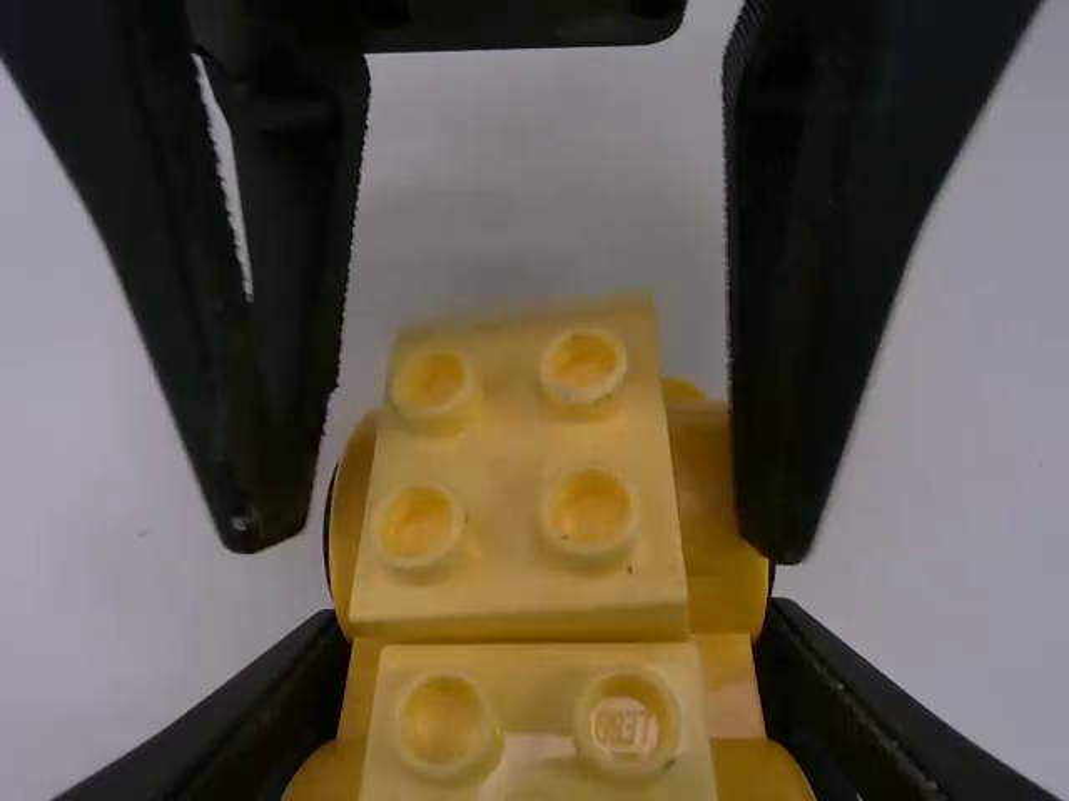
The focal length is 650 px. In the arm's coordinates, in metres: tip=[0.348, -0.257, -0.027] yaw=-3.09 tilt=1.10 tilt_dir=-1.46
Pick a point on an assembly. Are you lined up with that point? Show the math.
Assembly: at (526, 474)
Going straight down, the gripper lands at: (552, 643)
Gap right in the picture: about 0.001 m
Gap up in the picture: about 0.007 m
Picture right, in the arm's axes = (cos(yaw), sin(yaw)) = (cos(-3.09), sin(-3.09)) = (-0.999, -0.052)
Picture up, in the arm's axes = (-sin(yaw), cos(yaw)) = (0.052, -0.999)
Move = gap right * picture right + gap up * picture up = 0.001 * (-0.999, -0.052) + 0.007 * (0.052, -0.999) = (-0.001, -0.007) m
Target = tip + move = (0.348, -0.257) + (-0.001, -0.007) = (0.347, -0.264) m
Length of the move = sqrt((-0.001)^2 + (-0.007)^2) = 0.007 m
Lined up (within 0.02 m)? 0.007 < 0.02, so yes
